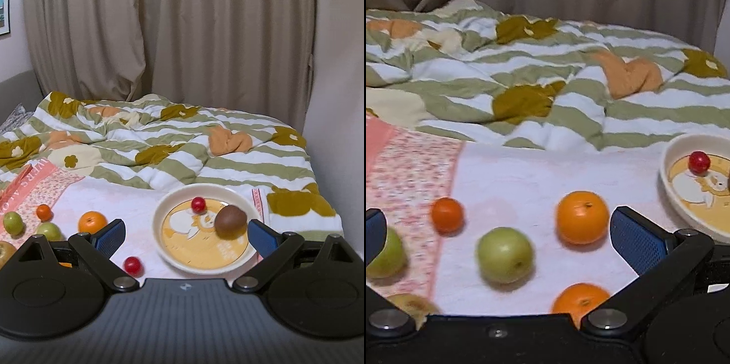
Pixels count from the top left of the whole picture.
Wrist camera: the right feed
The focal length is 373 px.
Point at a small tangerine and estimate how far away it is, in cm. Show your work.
Pixel: (447, 215)
Endpoints: (444, 197), (449, 235)
Apparent span = √((449 − 444)² + (235 − 197)²) = 38 px
Real span ≈ 4.1 cm
Distance = focal length × real span ÷ apparent span = 373 × 4.1 ÷ 38 = 40.2 cm
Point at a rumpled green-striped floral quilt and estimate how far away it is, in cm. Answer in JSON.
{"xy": [449, 60], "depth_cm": 102.3}
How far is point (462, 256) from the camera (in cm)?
36.6
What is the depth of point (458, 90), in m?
0.94
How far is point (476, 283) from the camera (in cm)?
34.0
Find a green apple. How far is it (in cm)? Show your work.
Pixel: (504, 254)
Endpoints: (475, 258), (535, 258)
Apparent span = 535 − 475 = 60 px
Real span ≈ 5.4 cm
Distance = focal length × real span ÷ apparent span = 373 × 5.4 ÷ 60 = 33.6 cm
